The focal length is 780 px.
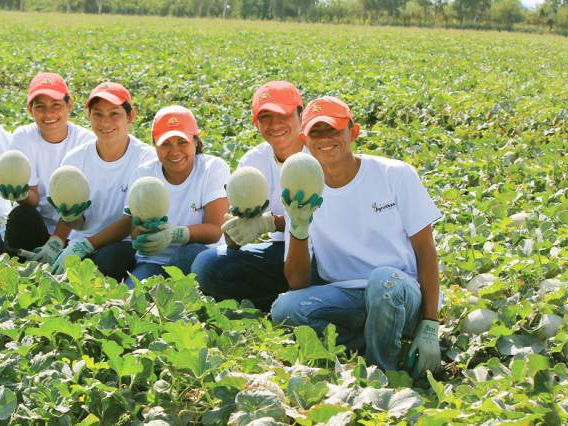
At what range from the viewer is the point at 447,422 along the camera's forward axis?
7.40 feet

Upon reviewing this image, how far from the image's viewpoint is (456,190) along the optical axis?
5357 millimetres

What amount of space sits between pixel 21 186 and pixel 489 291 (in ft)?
8.02

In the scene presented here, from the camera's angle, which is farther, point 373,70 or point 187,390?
point 373,70

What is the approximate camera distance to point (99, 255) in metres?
4.08

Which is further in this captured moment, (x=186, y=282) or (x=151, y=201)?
(x=151, y=201)

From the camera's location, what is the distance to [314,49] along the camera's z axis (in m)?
19.1

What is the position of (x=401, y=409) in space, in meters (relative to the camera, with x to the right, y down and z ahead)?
(0.34, 0.57, 2.29)

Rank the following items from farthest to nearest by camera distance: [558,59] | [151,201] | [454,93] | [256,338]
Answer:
1. [558,59]
2. [454,93]
3. [151,201]
4. [256,338]

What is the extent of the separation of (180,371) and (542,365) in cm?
119

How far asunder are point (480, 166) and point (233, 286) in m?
2.84

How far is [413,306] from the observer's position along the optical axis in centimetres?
320

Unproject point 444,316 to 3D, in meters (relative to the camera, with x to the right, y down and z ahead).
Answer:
(0.74, 0.48, 3.64)

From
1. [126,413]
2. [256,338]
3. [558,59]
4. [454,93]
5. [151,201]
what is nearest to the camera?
[126,413]

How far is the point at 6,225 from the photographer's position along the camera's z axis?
4.32m

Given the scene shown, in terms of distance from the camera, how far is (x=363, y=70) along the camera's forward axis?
13.1 metres

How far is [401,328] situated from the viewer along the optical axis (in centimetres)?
315

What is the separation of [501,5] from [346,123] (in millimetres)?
80952

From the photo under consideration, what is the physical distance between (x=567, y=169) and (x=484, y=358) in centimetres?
276

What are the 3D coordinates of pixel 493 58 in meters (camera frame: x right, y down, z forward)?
(4.83, -3.56, 18.21)

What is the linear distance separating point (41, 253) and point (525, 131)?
5173 millimetres

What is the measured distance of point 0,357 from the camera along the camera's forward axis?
2490 millimetres
